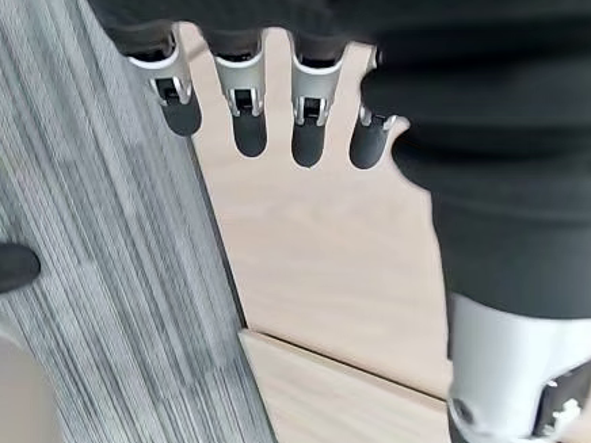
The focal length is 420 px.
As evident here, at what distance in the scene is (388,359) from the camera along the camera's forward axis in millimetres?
482

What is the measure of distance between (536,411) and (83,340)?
0.626m

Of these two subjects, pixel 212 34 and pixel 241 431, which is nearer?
pixel 212 34

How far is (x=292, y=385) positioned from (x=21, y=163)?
500mm

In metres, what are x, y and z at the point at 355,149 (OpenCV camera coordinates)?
(0.023, -0.027, 0.168)

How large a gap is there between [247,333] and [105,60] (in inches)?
18.61

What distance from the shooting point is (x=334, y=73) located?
0.146m

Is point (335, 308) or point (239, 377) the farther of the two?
point (239, 377)

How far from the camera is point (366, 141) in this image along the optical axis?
0.524 ft

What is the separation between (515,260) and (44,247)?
1.991 feet

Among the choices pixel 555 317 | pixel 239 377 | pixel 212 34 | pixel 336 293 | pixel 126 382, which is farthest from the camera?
pixel 239 377

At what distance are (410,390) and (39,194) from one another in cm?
51.9

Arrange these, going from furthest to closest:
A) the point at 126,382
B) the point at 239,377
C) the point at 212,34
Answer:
1. the point at 239,377
2. the point at 126,382
3. the point at 212,34

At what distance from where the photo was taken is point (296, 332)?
62.6 centimetres

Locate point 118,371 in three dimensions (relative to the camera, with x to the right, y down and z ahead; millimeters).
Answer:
(-267, 226, 607)

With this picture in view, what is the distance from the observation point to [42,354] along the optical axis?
54.2 cm

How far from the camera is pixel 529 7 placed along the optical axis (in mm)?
48

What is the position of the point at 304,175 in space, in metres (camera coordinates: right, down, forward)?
(0.010, -0.052, 0.496)

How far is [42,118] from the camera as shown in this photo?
54.9 centimetres

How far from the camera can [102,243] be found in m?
0.594

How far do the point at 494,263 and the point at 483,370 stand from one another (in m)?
0.022

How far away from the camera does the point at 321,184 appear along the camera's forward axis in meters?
0.478

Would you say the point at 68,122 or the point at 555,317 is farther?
the point at 68,122
